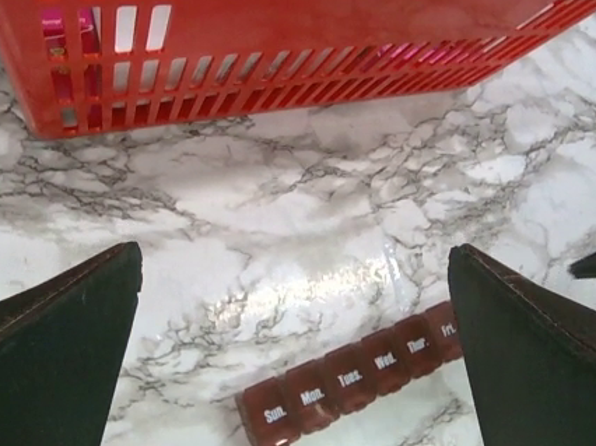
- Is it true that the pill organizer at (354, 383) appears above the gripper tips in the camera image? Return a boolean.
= False
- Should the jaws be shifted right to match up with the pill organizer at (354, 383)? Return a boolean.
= True
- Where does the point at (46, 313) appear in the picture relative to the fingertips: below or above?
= Below
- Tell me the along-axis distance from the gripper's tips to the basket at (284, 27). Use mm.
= 167
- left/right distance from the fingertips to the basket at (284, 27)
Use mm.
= left: 10
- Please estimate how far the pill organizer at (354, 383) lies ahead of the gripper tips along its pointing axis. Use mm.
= 47
